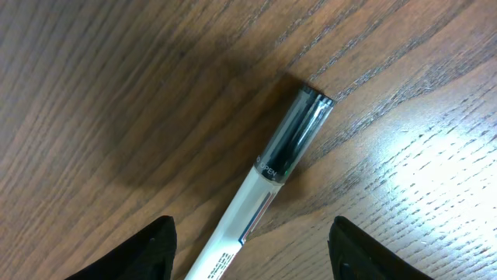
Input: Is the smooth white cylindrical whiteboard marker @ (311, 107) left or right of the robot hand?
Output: right
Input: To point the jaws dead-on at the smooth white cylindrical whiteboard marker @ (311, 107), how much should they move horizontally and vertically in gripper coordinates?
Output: 0.024 meters to the right / 0.042 meters up
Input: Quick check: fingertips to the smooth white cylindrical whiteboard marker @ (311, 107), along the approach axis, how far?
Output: ~0.018 meters
